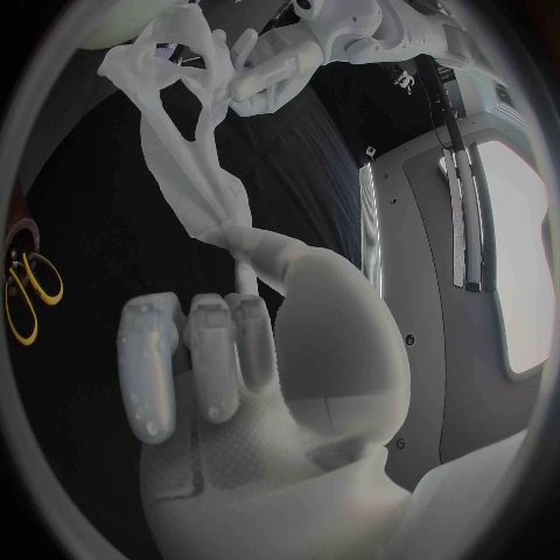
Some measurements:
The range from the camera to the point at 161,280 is 0.398 m.
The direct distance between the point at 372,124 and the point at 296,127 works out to 1.753 m.
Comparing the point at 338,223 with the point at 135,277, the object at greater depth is the point at 338,223.
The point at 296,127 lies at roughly 1.112 m from the camera.
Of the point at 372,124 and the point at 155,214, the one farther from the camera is the point at 372,124.
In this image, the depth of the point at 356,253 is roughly 1.584 m.
